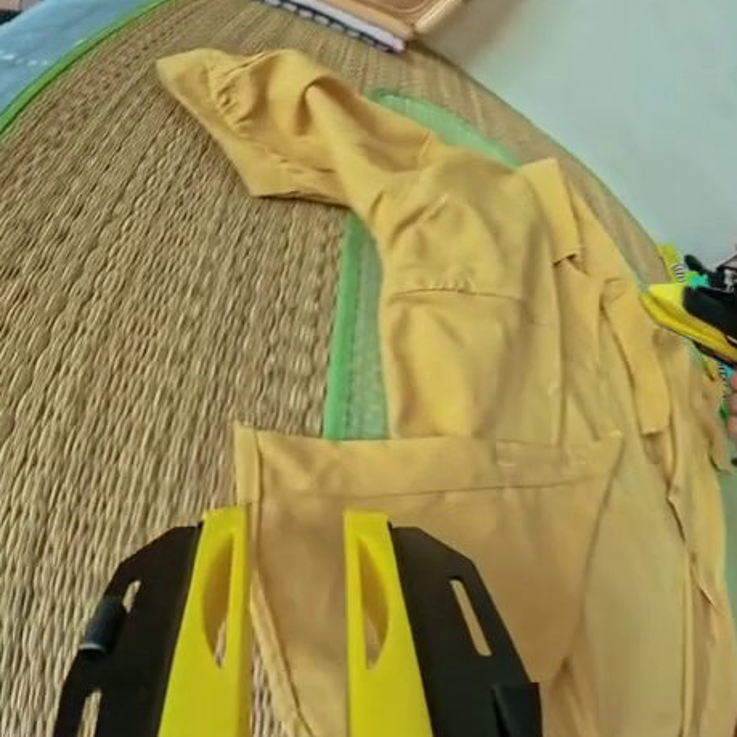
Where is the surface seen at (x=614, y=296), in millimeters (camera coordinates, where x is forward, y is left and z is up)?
(675, -379, 134)

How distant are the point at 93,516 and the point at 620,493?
1.715ft

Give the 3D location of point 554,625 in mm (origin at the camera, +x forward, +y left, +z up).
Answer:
(320, -165, -199)

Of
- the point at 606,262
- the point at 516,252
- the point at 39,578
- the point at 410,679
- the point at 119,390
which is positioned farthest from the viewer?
the point at 606,262

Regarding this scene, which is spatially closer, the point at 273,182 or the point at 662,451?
the point at 273,182

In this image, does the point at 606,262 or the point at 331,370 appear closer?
the point at 331,370

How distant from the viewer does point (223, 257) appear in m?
0.336

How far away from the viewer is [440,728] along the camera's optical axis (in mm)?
56

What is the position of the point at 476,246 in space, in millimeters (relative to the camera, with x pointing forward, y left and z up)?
(455, -106, 124)

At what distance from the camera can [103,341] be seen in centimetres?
25.4

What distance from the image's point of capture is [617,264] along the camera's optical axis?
68.4 cm

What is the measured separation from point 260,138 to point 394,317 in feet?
0.708

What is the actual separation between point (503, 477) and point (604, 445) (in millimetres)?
212

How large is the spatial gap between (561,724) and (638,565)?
227 mm

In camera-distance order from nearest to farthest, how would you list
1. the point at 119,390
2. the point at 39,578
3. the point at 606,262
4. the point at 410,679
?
the point at 410,679 → the point at 39,578 → the point at 119,390 → the point at 606,262

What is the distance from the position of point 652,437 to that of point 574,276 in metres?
0.251

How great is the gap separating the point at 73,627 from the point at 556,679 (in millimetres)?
368

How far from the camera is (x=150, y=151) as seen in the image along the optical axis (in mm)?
356

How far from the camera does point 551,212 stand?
2.130 ft

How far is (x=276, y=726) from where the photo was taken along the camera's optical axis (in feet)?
0.629

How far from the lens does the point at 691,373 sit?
33.48 inches

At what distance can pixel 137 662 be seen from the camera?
6.0cm

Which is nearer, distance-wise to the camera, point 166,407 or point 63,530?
point 63,530
